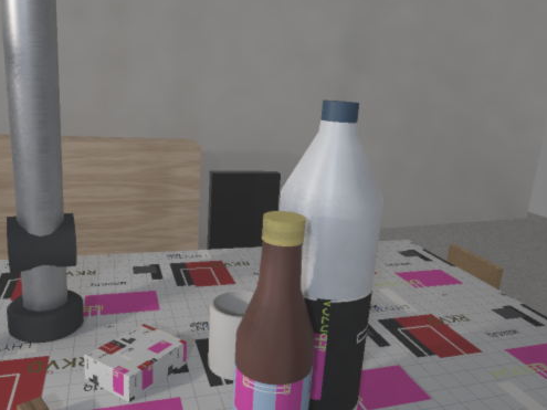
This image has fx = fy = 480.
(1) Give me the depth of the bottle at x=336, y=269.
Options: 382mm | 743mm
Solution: 382mm
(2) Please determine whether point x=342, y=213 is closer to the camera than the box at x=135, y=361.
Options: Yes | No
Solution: Yes
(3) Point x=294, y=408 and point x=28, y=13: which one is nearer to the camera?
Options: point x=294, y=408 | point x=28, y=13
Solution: point x=294, y=408
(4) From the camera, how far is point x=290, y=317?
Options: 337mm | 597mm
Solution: 337mm
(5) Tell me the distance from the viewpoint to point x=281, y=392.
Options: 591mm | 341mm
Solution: 341mm
